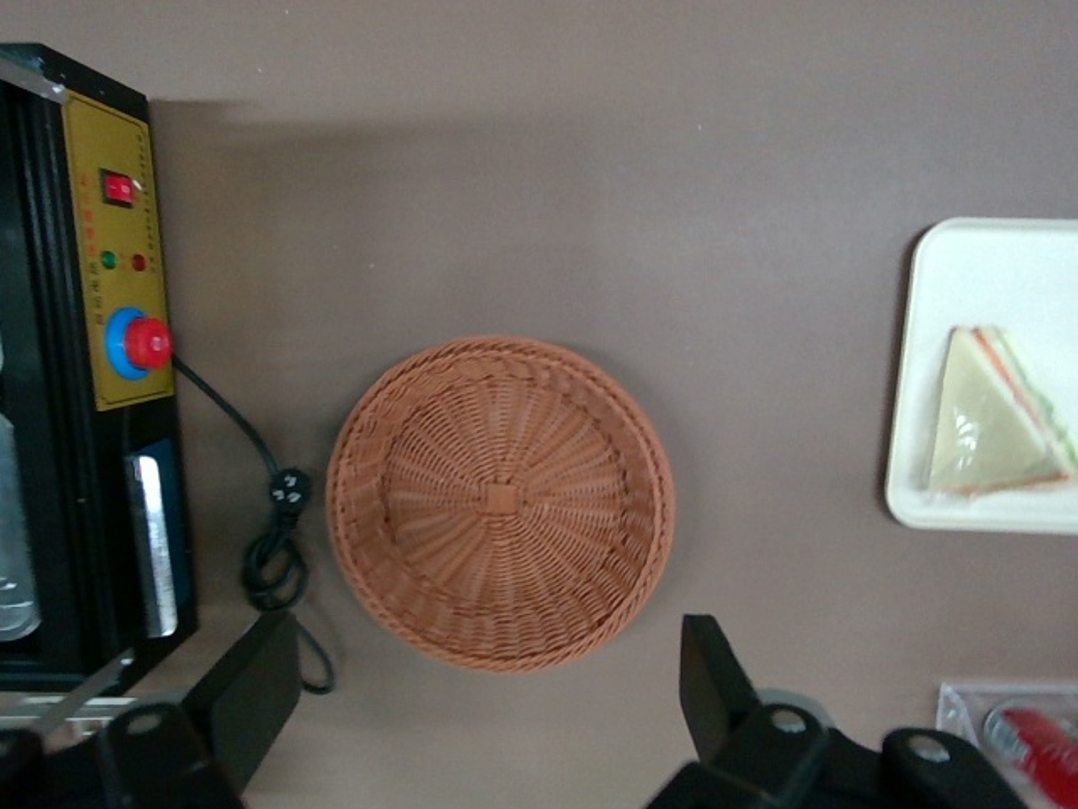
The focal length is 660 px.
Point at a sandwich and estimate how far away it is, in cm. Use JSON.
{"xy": [999, 440], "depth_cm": 57.0}
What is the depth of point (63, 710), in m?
0.453
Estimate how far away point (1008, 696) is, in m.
0.610
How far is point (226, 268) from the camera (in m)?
0.579
